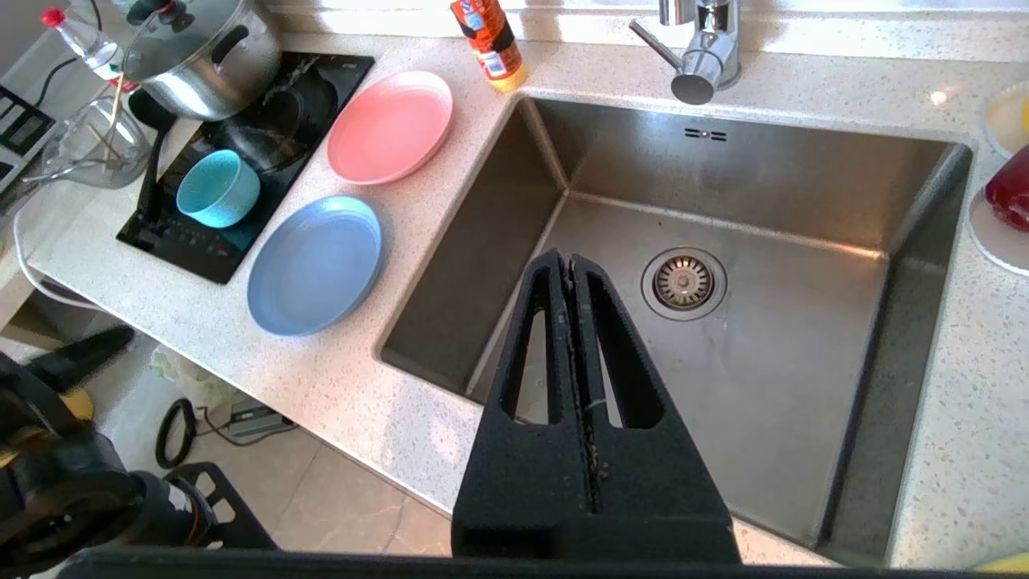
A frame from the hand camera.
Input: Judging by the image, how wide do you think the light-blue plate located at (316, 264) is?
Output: About 0.197 metres.
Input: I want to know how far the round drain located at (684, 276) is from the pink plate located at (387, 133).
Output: approx 0.466 metres
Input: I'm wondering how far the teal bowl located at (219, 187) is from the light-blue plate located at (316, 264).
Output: The distance is about 0.228 metres.
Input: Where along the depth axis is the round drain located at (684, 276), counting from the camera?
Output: Roughly 0.716 metres from the viewpoint.
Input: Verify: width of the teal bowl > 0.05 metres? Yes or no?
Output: yes
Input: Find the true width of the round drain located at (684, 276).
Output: About 0.111 metres.
